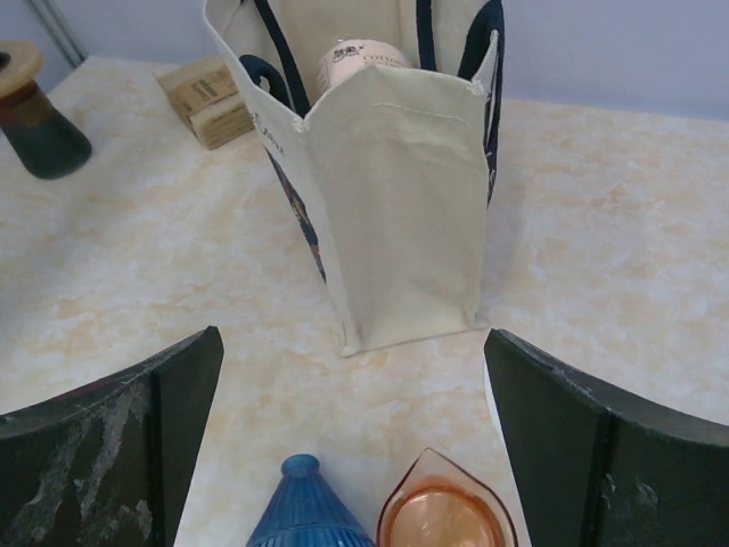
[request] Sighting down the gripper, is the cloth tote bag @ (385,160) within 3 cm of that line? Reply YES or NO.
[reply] NO.
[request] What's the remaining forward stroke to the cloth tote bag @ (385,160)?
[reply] Approx. 17.7 cm.
